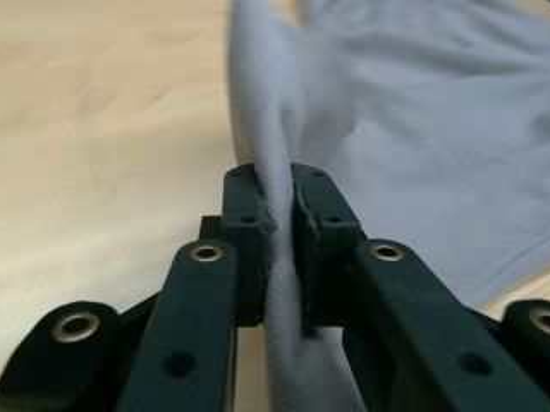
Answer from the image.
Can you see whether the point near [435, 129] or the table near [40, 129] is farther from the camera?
The point near [435, 129]
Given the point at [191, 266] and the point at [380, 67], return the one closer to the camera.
The point at [191, 266]
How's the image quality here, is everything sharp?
No, it's a bit soft overall, and the upper part of the raised fold is blurred.
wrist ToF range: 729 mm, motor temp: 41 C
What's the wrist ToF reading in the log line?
The wrist ToF range reads 729 mm.
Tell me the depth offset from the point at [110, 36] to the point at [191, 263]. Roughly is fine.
Roughly -21 centimetres
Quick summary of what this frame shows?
A dark two-fingered gripper is pinching a fold of grey fabric above a pale wood-toned surface.
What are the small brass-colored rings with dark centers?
Pivot bushings or fasteners on the gripper linkage
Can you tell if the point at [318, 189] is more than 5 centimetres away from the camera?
Yep
